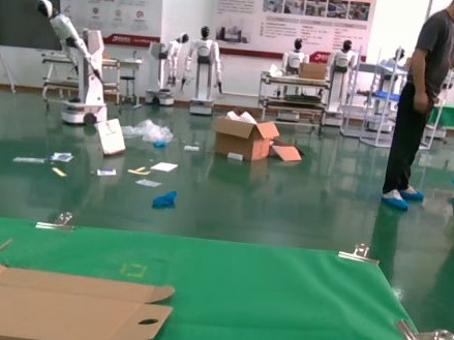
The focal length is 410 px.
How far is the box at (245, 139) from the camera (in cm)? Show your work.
Real size: about 60.1 cm
Edge pixels: (216, 136), (270, 142)
Size in the image = sqrt((270 - 216)^2 + (142 - 136)^2) = 54 px
Distance = focal length * real size / size in the image = 410 * 60.1 / 54 = 456.3 cm
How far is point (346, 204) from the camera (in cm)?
336.3
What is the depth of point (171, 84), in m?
6.091
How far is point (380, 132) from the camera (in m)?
5.743
